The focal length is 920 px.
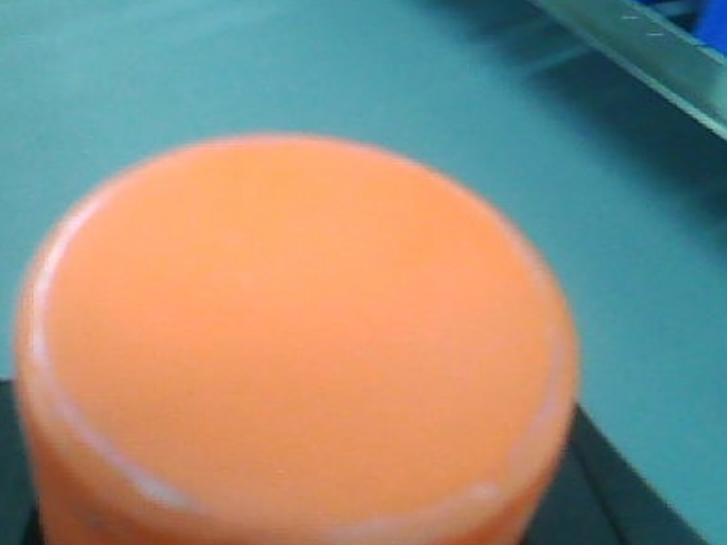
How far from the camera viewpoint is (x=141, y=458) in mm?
78

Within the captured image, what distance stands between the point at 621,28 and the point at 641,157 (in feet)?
1.105

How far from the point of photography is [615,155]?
70.53 inches

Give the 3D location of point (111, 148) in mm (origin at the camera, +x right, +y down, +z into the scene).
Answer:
(-483, -236, 1719)

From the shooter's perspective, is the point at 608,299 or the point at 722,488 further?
the point at 608,299

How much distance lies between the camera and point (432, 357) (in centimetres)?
8.8

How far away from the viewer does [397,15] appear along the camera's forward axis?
81.22 inches

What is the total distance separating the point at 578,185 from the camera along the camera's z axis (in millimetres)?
1730

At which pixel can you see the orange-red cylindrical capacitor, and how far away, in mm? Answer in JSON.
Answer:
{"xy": [292, 346], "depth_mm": 87}

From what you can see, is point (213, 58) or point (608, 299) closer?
point (608, 299)

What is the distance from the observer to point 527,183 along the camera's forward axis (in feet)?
5.663

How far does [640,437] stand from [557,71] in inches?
33.59

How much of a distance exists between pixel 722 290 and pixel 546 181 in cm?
33.8

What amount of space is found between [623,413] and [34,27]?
144.5 cm

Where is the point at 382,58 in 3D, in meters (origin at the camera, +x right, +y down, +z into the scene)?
(0.042, -0.456, 1.951)

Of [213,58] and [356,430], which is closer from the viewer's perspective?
[356,430]

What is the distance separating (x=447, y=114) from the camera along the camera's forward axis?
1844 millimetres

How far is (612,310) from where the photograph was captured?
60.88 inches
